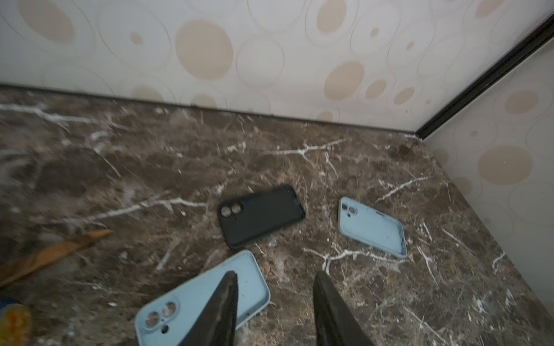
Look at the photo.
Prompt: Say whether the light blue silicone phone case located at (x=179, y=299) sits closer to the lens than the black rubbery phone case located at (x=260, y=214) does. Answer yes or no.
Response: yes

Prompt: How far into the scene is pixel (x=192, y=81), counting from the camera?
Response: I'd say 409 millimeters.

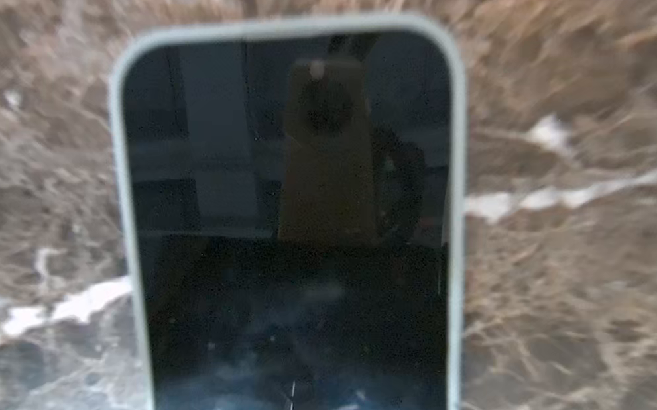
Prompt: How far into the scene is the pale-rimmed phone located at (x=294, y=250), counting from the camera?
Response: I'd say 109 millimeters.

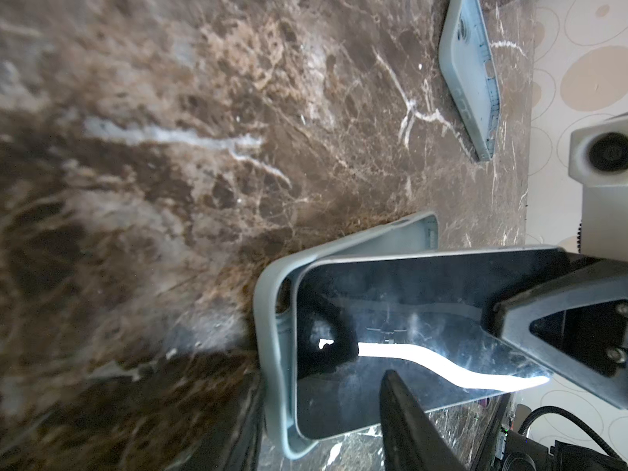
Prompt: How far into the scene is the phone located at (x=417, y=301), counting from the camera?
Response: I'd say 111 millimeters.

